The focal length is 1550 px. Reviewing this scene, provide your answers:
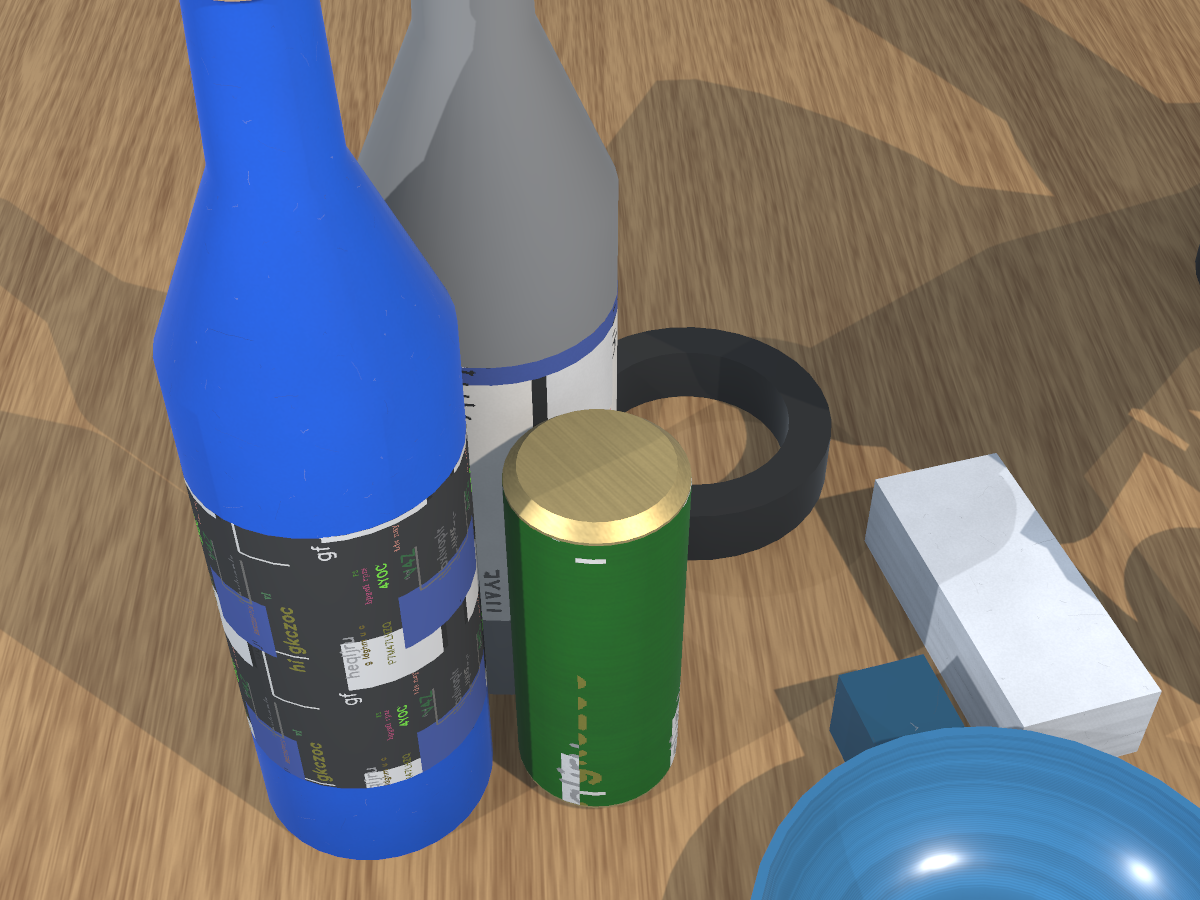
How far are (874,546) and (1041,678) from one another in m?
0.097

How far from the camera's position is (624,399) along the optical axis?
25.14 inches

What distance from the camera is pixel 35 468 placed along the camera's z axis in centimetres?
62.1

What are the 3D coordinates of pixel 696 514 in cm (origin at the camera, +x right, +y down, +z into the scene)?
(3.5, 2.4, 56.9)

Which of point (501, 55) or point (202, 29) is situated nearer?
point (202, 29)

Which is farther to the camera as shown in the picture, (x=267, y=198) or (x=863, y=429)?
(x=863, y=429)

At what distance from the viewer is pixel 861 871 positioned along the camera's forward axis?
475 millimetres

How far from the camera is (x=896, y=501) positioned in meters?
0.561

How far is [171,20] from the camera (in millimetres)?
881

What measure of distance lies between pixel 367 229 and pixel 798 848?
0.228 m

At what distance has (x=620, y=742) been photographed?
479 millimetres

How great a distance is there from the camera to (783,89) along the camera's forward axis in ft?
2.715

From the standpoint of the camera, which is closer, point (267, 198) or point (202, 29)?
point (202, 29)

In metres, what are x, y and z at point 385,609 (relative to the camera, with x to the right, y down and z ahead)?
(-0.057, 0.042, 0.414)

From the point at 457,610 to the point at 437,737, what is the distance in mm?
48

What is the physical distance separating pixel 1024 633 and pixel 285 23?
32.2cm

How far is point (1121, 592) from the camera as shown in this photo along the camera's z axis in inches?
22.57
